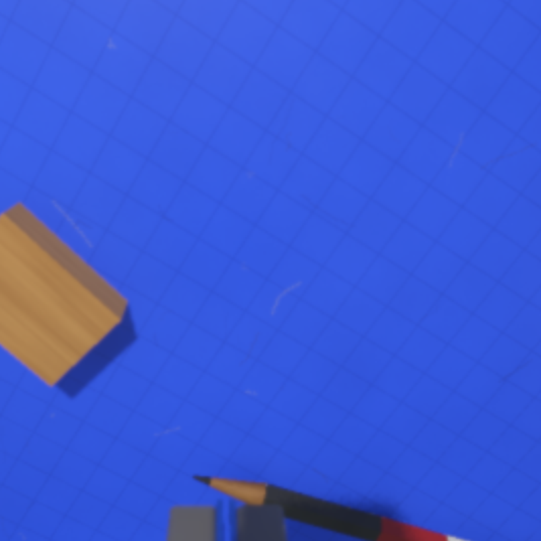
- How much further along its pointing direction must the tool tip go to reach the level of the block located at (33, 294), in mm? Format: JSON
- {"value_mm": 64}
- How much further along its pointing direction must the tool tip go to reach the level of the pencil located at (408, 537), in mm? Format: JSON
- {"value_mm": 70}
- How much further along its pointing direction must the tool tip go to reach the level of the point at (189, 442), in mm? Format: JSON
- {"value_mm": 79}
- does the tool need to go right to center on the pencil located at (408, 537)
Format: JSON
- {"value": true}
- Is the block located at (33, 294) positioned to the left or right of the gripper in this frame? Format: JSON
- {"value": "left"}
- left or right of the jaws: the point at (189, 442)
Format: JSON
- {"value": "left"}
